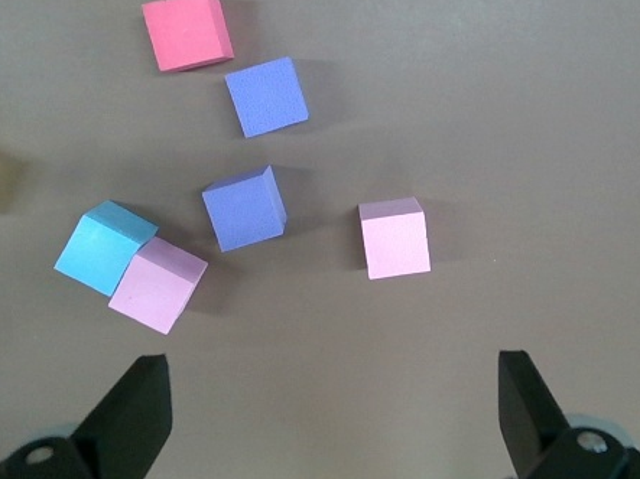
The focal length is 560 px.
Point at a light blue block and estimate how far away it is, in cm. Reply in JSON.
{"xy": [110, 233], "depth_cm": 52.3}
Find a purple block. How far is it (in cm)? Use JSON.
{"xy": [392, 222], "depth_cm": 53.3}
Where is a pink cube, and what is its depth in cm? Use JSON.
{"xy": [187, 26], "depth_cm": 49.6}
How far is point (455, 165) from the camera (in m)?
0.588
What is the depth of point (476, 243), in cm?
60.3
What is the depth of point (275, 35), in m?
0.559
